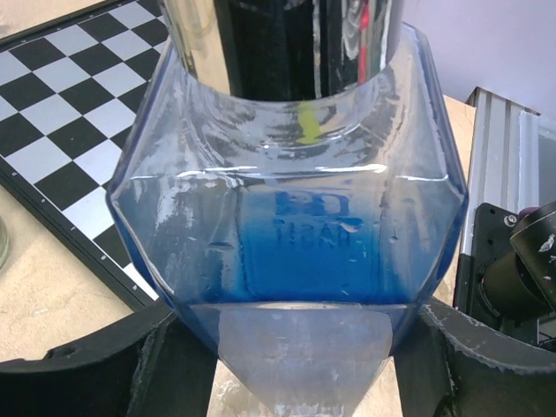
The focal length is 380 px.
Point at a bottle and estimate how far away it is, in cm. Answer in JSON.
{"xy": [288, 191], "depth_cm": 6.1}
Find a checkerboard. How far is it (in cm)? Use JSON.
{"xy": [46, 90], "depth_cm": 35.0}
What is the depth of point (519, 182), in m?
0.462
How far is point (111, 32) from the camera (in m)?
0.402
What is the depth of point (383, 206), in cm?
6.3
